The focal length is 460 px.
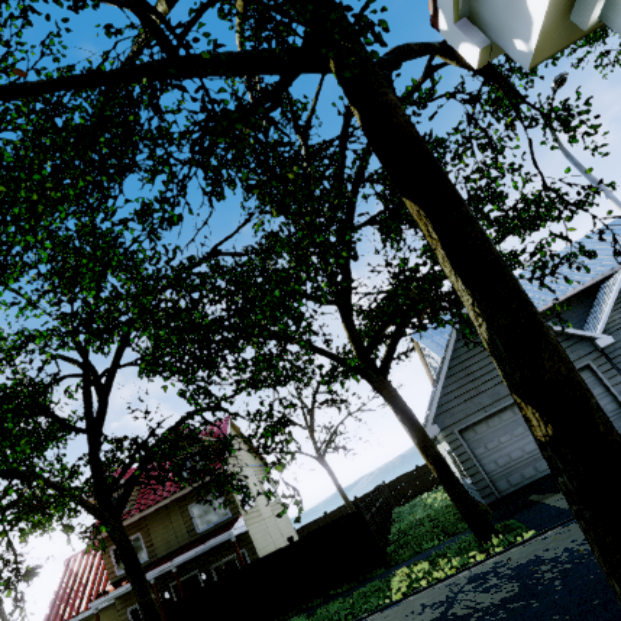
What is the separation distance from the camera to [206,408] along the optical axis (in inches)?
787

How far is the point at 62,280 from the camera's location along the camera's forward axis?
16.1 metres

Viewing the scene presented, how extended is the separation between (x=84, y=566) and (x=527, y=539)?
2518cm

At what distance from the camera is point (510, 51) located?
1.10 m

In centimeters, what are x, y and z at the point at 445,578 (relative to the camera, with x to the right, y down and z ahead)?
(330, 680, 1227)

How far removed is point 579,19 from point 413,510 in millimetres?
28267

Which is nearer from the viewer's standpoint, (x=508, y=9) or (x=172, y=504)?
(x=508, y=9)

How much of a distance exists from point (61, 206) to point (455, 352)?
15333 mm

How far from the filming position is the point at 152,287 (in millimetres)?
10035

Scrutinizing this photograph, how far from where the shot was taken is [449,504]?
22600 mm

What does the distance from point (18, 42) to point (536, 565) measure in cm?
1829

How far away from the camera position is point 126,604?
73.4 ft

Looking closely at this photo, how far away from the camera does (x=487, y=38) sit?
114 cm

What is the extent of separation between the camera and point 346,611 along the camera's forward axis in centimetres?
1320

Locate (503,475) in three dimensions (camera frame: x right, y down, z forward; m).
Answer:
(6.44, 5.68, 16.90)

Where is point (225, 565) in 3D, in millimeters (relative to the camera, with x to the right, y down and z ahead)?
(-4300, 12446, 22191)

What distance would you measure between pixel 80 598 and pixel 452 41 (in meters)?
30.8

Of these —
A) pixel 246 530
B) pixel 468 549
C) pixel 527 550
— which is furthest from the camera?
pixel 246 530

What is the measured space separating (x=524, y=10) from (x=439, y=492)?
29555mm

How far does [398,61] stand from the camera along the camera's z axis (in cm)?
814

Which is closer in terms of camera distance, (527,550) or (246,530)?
(527,550)

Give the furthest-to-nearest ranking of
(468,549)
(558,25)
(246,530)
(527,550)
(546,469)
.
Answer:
(246,530)
(546,469)
(468,549)
(527,550)
(558,25)

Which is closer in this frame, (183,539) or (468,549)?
(468,549)
